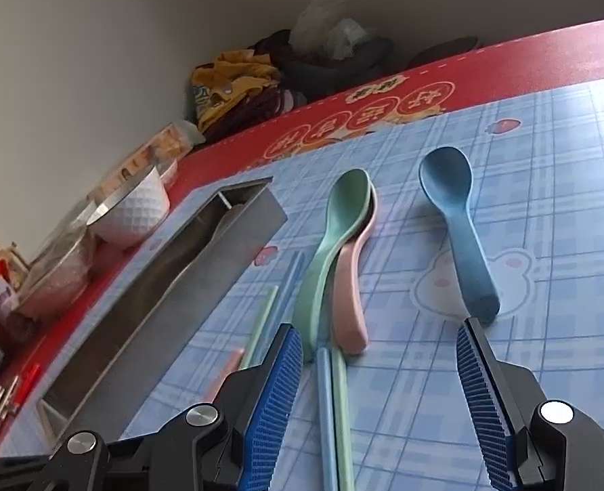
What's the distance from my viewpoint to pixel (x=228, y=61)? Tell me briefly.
In this image, the depth of pixel (x=228, y=61) is roughly 43.8 inches.

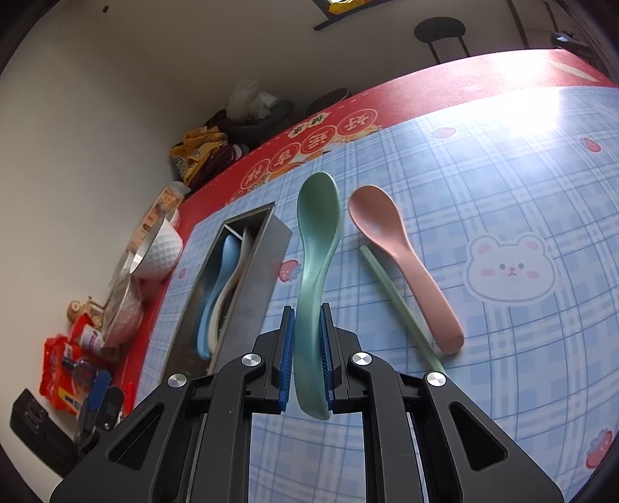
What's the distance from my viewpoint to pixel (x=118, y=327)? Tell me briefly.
In this image, the depth of pixel (x=118, y=327) is roughly 13.9 inches.

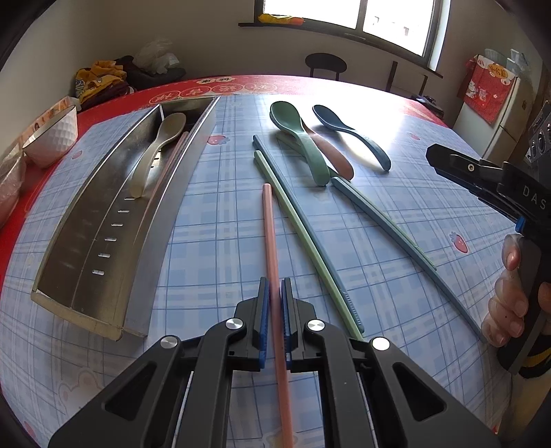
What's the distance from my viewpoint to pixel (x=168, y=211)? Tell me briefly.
In this image, the depth of pixel (x=168, y=211) is roughly 5.4 inches.

